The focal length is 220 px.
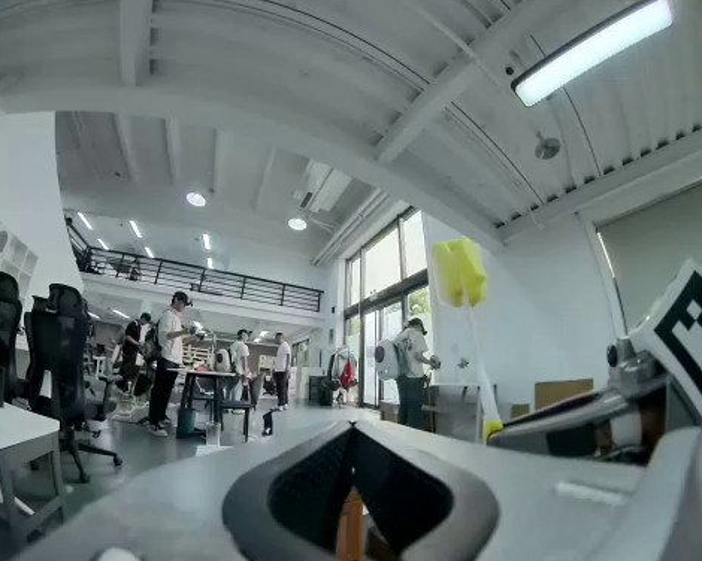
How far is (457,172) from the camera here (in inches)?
73.48

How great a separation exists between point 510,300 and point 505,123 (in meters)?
1.803

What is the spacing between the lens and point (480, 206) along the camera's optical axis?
7.302 feet

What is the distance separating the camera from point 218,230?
20.735 ft

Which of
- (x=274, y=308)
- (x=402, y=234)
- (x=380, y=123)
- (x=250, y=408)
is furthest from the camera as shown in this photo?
(x=274, y=308)

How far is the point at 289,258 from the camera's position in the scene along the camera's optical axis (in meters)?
7.234

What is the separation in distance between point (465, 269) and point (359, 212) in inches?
210.03

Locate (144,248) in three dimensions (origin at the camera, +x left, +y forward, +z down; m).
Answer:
(6.891, 6.012, -1.282)

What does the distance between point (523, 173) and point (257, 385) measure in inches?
136.71

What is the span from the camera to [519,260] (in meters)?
2.259

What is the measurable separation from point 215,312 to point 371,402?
472.2 cm

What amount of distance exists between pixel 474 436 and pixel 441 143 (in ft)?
9.787

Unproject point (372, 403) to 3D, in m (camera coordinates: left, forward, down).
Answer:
(-0.475, 4.380, 2.643)

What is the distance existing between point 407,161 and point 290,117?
97.8cm

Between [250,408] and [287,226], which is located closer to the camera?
[250,408]

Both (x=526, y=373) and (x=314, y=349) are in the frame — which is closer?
(x=526, y=373)

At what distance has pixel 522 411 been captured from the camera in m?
1.756

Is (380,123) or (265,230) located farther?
(265,230)

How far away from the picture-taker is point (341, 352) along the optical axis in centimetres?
513.0

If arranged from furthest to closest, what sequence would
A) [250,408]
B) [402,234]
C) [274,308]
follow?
[274,308] → [402,234] → [250,408]

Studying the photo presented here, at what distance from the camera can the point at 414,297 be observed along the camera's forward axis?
13.660ft

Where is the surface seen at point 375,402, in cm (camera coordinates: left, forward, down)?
(-52.9, 429.8, 255.8)

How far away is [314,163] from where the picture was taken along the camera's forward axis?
4552 millimetres
